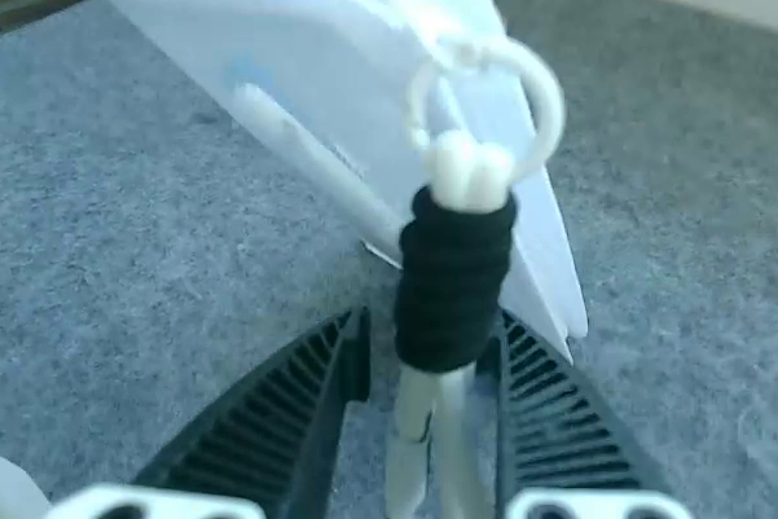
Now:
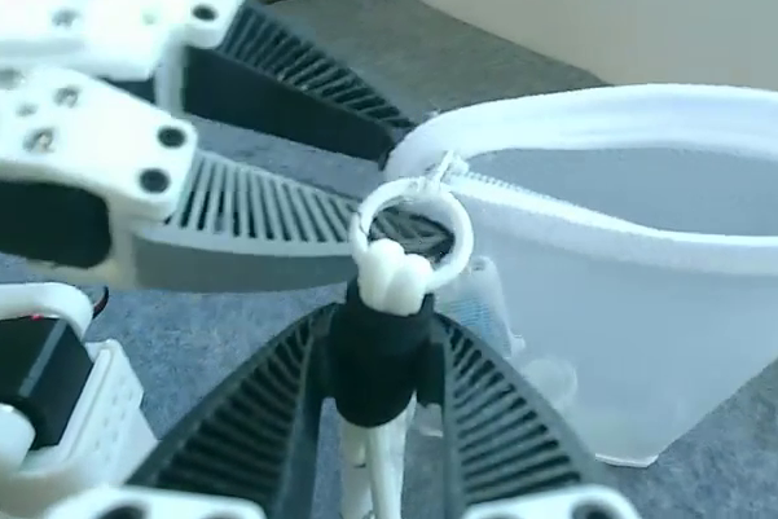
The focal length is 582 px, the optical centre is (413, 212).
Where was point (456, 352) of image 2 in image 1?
on the gripper
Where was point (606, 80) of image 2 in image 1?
out of view
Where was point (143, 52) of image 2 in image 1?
out of view
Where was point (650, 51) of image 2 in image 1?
out of view
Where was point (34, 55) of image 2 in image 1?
out of view
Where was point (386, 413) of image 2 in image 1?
on the gripper
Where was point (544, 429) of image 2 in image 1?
on the gripper
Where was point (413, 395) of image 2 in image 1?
on the gripper
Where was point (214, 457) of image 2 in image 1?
on the gripper
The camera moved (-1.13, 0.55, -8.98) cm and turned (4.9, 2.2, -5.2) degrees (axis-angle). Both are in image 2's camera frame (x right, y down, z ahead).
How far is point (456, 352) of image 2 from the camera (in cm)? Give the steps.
Match in image 1: it moves with the camera, so can't triangulate
Depth: about 11.2 cm
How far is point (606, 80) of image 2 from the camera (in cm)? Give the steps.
Match in image 1: out of view, so can't triangulate
Depth: about 58.8 cm
